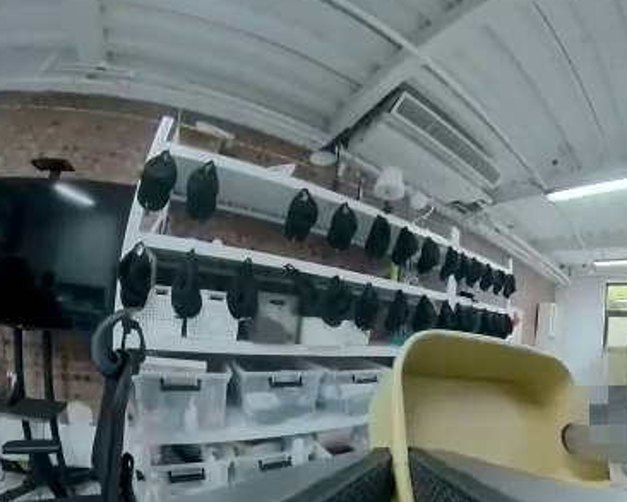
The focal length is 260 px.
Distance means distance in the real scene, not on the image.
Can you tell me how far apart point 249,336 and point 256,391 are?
0.898 ft

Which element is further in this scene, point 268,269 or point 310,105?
point 310,105

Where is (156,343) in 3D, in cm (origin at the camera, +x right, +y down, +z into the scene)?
(-70.2, 35.8, 107.7)

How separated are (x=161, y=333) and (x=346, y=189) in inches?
72.81

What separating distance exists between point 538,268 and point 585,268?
1.511 meters

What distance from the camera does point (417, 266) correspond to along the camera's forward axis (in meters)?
1.723

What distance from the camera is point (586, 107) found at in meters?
1.207

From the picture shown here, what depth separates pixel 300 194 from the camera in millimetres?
1408

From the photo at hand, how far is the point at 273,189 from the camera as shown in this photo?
152.3 cm

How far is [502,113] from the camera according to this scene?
167.7 cm

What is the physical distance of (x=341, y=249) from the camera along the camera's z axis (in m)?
1.467

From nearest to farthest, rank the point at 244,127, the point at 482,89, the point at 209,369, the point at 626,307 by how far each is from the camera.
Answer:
the point at 209,369 → the point at 482,89 → the point at 244,127 → the point at 626,307

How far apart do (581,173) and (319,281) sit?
2710 mm

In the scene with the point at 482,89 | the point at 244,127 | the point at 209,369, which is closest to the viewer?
the point at 209,369

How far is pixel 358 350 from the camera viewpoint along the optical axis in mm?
1404

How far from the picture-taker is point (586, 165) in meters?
1.646

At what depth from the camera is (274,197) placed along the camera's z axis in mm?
1647

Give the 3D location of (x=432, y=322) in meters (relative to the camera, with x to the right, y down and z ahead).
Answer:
(0.816, 0.484, 1.622)

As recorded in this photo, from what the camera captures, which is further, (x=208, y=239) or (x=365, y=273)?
(x=365, y=273)

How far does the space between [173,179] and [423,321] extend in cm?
161.7

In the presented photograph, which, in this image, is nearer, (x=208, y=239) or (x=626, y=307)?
(x=208, y=239)

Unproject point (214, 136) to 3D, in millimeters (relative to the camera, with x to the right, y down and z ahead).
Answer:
(-509, -585, 1367)

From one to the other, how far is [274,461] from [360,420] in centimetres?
55.2
